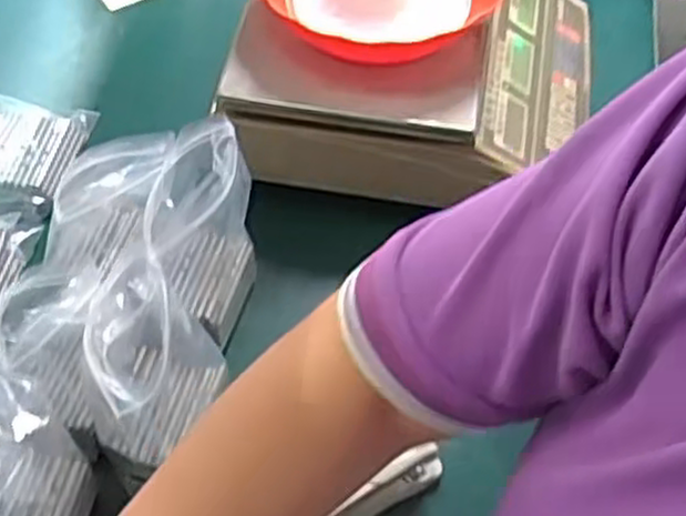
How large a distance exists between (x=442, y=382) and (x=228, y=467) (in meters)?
0.107

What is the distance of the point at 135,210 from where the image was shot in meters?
0.651

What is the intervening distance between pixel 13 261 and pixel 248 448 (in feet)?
1.325

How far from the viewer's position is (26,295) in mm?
565

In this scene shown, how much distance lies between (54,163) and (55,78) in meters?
0.178

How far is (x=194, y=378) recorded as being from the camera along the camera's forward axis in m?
0.581

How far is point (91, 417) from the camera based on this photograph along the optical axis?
1.848 feet

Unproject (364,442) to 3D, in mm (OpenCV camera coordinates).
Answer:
(8, 80, 364)

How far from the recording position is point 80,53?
869 millimetres

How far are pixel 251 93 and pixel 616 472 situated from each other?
0.469 metres

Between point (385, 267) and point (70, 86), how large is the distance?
643 millimetres

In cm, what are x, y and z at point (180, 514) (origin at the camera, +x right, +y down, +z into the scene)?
(-7.2, 11.3, 36.2)

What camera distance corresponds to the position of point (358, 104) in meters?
0.673

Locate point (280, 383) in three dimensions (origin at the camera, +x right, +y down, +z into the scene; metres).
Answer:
(-0.028, 0.055, 0.365)

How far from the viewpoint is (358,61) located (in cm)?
69.1

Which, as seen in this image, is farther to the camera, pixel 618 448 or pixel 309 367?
pixel 309 367

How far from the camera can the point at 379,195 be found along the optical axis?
2.393ft

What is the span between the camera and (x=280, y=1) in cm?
74.9
